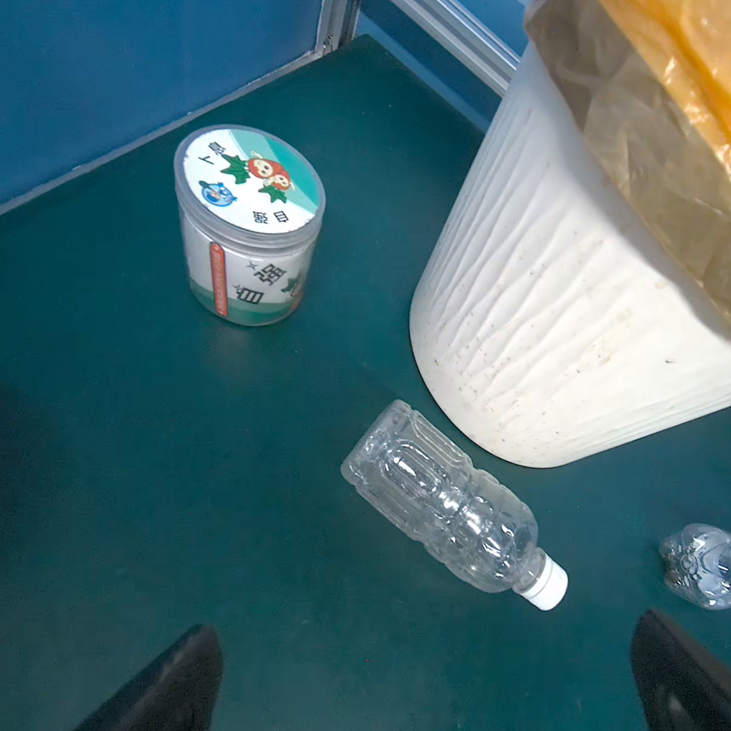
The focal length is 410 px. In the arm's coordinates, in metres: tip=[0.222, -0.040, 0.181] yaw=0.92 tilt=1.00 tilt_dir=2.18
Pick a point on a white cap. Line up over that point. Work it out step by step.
White cap: pixel (547, 589)
Spot straight below the gripper: (295, 617)
Gap right in the picture: about 0.147 m
Gap up in the picture: about 0.013 m
Picture right, in the arm's axes = (cos(yaw), sin(yaw)) = (cos(0.92), sin(0.92)) = (0.606, 0.796)
Picture up, in the arm's axes = (-sin(yaw), cos(yaw)) = (-0.796, 0.606)
Move = gap right * picture right + gap up * picture up = 0.147 * (0.606, 0.796) + 0.013 * (-0.796, 0.606) = (0.079, 0.125) m
Target = tip + move = (0.222, -0.040) + (0.079, 0.125) = (0.301, 0.085) m
Length of the move = sqrt(0.079^2 + 0.125^2) = 0.148 m
Lined up to begin with (within 0.02 m)? 0.148 >= 0.02, so no
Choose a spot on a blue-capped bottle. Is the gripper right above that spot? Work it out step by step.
Blue-capped bottle: pixel (726, 569)
Spot straight below the gripper: (295, 617)
Gap right in the picture: about 0.315 m
Gap up in the picture: about 0.027 m
Picture right, in the arm's axes = (cos(yaw), sin(yaw)) = (cos(0.92), sin(0.92)) = (0.606, 0.796)
Picture up, in the arm's axes = (-sin(yaw), cos(yaw)) = (-0.796, 0.606)
Move = gap right * picture right + gap up * picture up = 0.315 * (0.606, 0.796) + 0.027 * (-0.796, 0.606) = (0.169, 0.267) m
Target = tip + move = (0.222, -0.040) + (0.169, 0.267) = (0.391, 0.227) m
Length of the move = sqrt(0.169^2 + 0.267^2) = 0.316 m
Lined up (within 0.02 m)? 0.316 >= 0.02, so no
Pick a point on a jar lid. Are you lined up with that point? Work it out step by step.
Jar lid: pixel (247, 181)
Spot straight below the gripper: (295, 617)
Gap right in the picture: about -0.067 m
Gap up in the picture: about 0.208 m
Picture right, in the arm's axes = (cos(yaw), sin(yaw)) = (cos(0.92), sin(0.92)) = (0.606, 0.796)
Picture up, in the arm's axes = (-sin(yaw), cos(yaw)) = (-0.796, 0.606)
Move = gap right * picture right + gap up * picture up = -0.067 * (0.606, 0.796) + 0.208 * (-0.796, 0.606) = (-0.206, 0.073) m
Target = tip + move = (0.222, -0.040) + (-0.206, 0.073) = (0.016, 0.033) m
Length of the move = sqrt((-0.206)^2 + 0.073^2) = 0.219 m
Lined up (within 0.02 m)? 0.219 >= 0.02, so no
